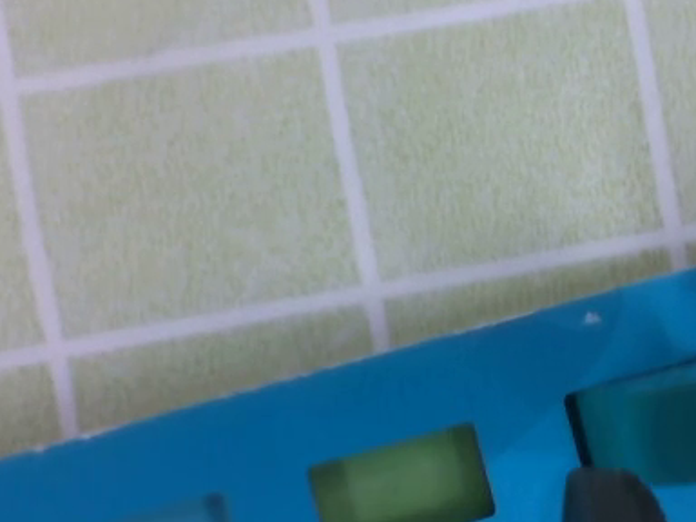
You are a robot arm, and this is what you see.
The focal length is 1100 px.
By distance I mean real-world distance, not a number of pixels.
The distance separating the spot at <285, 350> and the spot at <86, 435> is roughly 3.2 centimeters.
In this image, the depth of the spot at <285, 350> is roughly 17.0 centimeters.
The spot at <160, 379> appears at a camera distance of 16.9 centimeters.
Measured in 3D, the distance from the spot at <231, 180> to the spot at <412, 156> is 2.9 centimeters.
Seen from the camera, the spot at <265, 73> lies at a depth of 17.6 centimeters.
